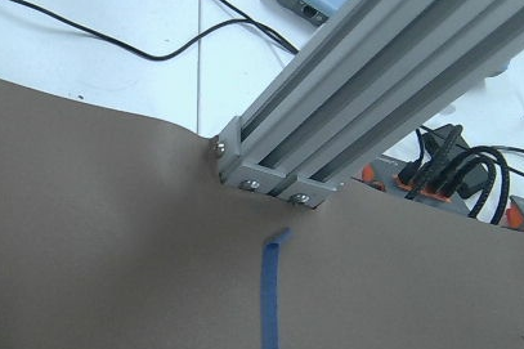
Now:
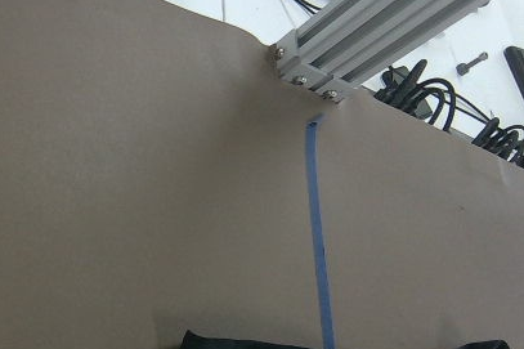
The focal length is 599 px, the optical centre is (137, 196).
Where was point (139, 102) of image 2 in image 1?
[5, 244]
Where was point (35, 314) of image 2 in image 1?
out of view
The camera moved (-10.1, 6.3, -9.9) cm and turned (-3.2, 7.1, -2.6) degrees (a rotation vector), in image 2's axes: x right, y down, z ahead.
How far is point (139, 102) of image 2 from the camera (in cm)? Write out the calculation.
In image 1: (5, 244)
Lens distortion: small
With the camera's turn undone = (5, 244) rotated by (3.2, -7.1, 2.6) degrees = (-76, 204)
Shift in x = -76 - 139 = -215 px
Pixels from centre = -76 - 137 = -213 px
Depth = (focal length * move right - pixels from centre * move ahead) / shift = (599 * (-10.1) - (-213) * (-9.9)) / (-215) = (-6049.9 - 2108.7) / (-215) = -8158.6 / (-215) = 37.9 cm
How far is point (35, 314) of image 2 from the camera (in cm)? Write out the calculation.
In image 1: out of view, so can't triangulate
Estimated depth ~ 29.0 cm
